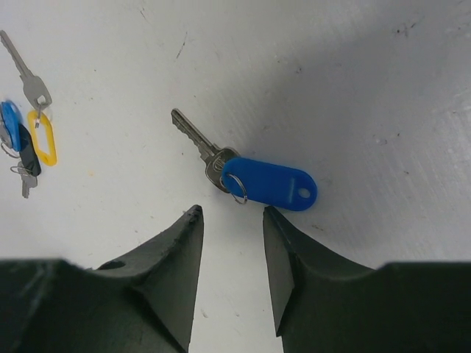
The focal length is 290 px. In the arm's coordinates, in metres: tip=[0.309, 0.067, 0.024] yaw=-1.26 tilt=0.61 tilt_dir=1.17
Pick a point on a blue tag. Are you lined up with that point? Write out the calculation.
Blue tag: at (282, 187)
Going straight down, the gripper lands at: (242, 203)
Gap right in the image: about 0.023 m
Gap up in the image: about 0.018 m
Image right, in the arm's axes = (cos(yaw), sin(yaw)) = (cos(-1.26), sin(-1.26)) = (0.306, -0.952)
Image up, in the arm's axes = (-sin(yaw), cos(yaw)) = (0.952, 0.306)
Move = gap right * image right + gap up * image up = 0.023 * (0.306, -0.952) + 0.018 * (0.952, 0.306) = (0.024, -0.016) m
Target = tip + move = (0.309, 0.067) + (0.024, -0.016) = (0.333, 0.051) m
Distance to move = sqrt(0.024^2 + (-0.016)^2) = 0.029 m
Lined up (within 0.02 m)? 0.029 >= 0.02, so no
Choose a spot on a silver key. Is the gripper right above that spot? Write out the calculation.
Silver key: at (215, 156)
Going straight down, the gripper lands at: (242, 203)
Gap right in the image: about -0.016 m
Gap up in the image: about 0.026 m
Image right, in the arm's axes = (cos(yaw), sin(yaw)) = (cos(-1.26), sin(-1.26)) = (0.306, -0.952)
Image up, in the arm's axes = (-sin(yaw), cos(yaw)) = (0.952, 0.306)
Move = gap right * image right + gap up * image up = -0.016 * (0.306, -0.952) + 0.026 * (0.952, 0.306) = (0.020, 0.023) m
Target = tip + move = (0.309, 0.067) + (0.020, 0.023) = (0.329, 0.090) m
Distance to move = sqrt(0.020^2 + 0.023^2) = 0.030 m
Lined up (within 0.02 m)? 0.030 >= 0.02, so no
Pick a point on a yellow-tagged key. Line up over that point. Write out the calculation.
Yellow-tagged key: at (48, 158)
Going straight down, the gripper lands at: (242, 203)
Gap right in the image: about -0.178 m
Gap up in the image: about -0.010 m, after correcting for the viewing angle (in raw pixels, the point is above the landing spot)
Image right, in the arm's axes = (cos(yaw), sin(yaw)) = (cos(-1.26), sin(-1.26)) = (0.306, -0.952)
Image up, in the arm's axes = (-sin(yaw), cos(yaw)) = (0.952, 0.306)
Move = gap right * image right + gap up * image up = -0.178 * (0.306, -0.952) + (-0.010) * (0.952, 0.306) = (-0.064, 0.166) m
Target = tip + move = (0.309, 0.067) + (-0.064, 0.166) = (0.245, 0.233) m
Distance to move = sqrt((-0.064)^2 + 0.166^2) = 0.178 m
Lined up to begin with (within 0.02 m)? 0.178 >= 0.02, so no
